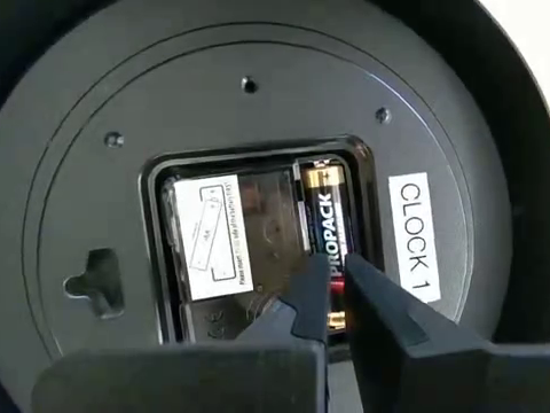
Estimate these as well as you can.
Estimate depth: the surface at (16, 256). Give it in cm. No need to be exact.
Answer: 12 cm
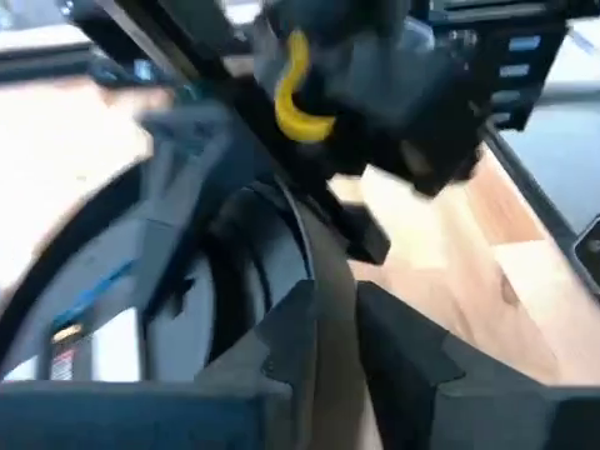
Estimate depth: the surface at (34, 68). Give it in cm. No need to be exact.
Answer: 57 cm
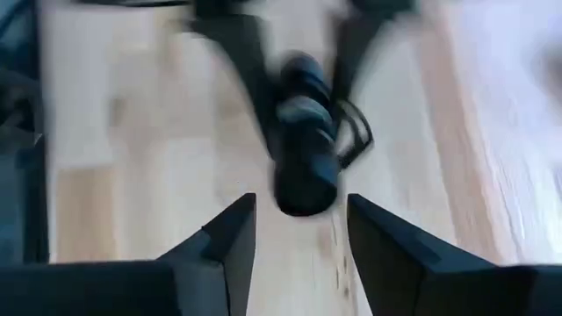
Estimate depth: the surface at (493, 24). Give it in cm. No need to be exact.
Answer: 24 cm
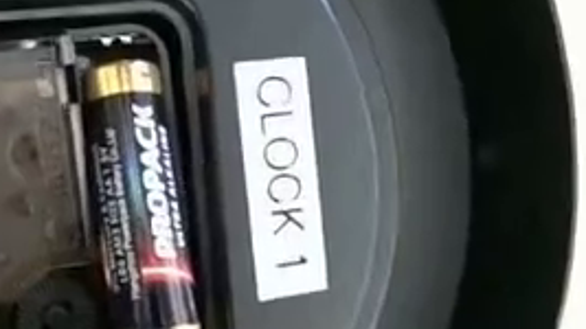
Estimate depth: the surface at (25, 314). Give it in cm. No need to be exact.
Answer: 12 cm
